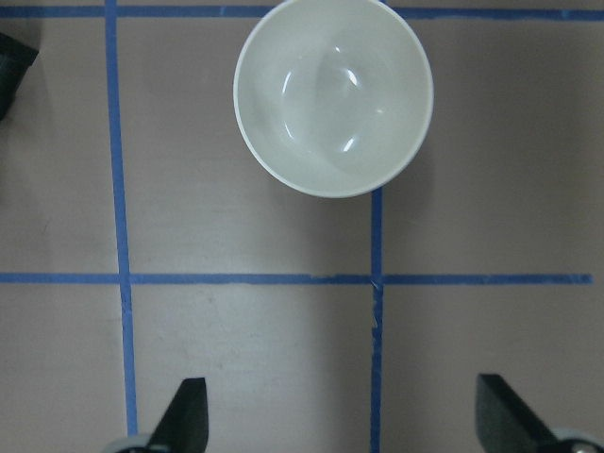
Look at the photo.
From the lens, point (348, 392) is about 433mm away.
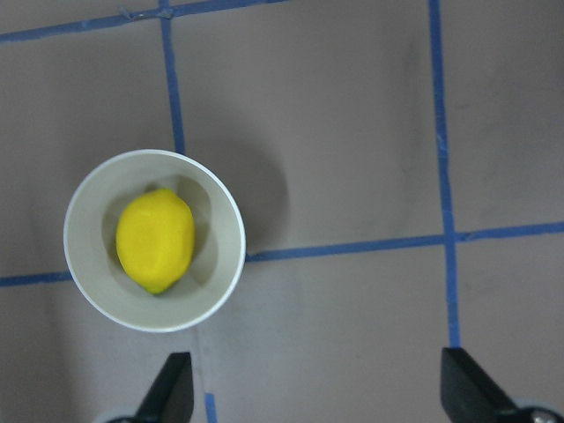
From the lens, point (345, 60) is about 372mm away.
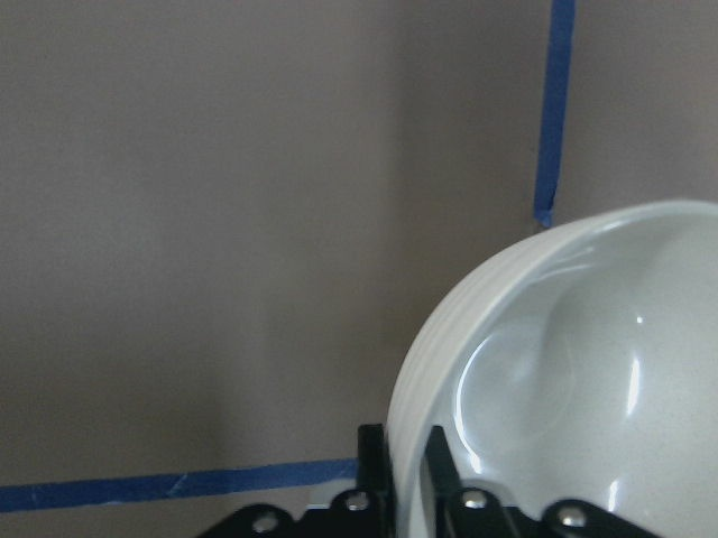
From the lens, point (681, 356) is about 196mm away.
